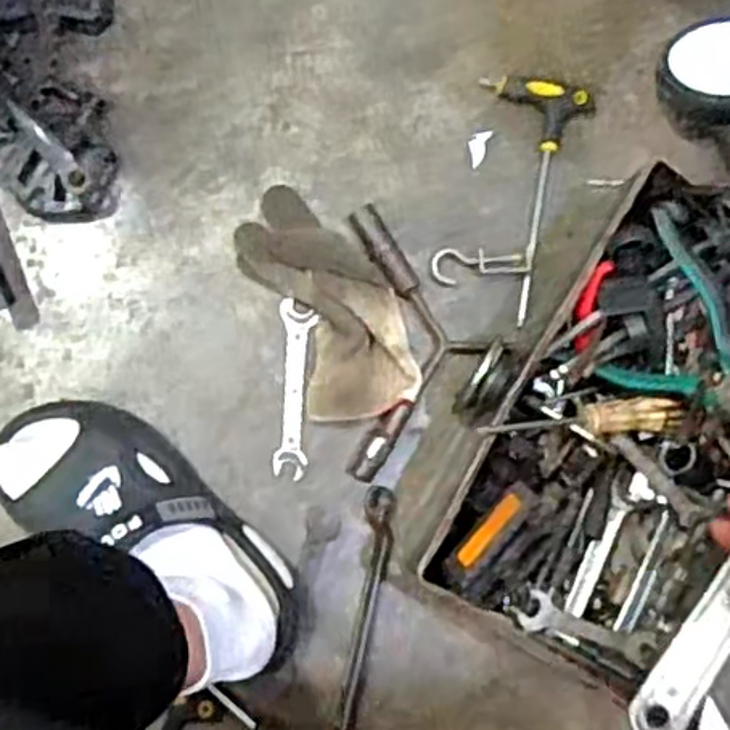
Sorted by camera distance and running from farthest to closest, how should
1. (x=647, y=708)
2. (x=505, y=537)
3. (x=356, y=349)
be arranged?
(x=356, y=349) → (x=505, y=537) → (x=647, y=708)

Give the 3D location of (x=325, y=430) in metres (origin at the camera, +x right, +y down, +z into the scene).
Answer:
(-0.032, 0.053, 0.755)

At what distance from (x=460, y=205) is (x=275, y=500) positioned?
0.291 metres

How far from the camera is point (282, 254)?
0.756 meters

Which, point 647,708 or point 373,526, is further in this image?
point 373,526

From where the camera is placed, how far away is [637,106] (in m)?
0.796

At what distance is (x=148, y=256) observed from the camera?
0.760 m

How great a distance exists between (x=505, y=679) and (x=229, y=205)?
44.9 cm

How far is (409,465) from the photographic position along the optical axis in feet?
2.511

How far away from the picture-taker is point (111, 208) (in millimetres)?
755

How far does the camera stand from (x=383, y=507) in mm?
744

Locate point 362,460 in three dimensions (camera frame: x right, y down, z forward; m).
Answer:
(-0.002, 0.077, 0.750)

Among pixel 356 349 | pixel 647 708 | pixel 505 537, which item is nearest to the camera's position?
pixel 647 708

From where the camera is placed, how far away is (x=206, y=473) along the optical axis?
75.3cm

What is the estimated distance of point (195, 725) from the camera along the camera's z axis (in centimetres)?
72.5

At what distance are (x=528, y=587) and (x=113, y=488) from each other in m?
0.321

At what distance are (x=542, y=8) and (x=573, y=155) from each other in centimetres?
13.3

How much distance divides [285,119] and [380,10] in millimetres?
129

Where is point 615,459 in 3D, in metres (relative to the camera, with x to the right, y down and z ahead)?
(0.195, 0.073, 0.735)

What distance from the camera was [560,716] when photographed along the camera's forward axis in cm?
76.3

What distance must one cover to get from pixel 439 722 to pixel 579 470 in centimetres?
23.0

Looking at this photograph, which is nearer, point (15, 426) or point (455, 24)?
point (15, 426)

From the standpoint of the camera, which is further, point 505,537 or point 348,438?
point 348,438
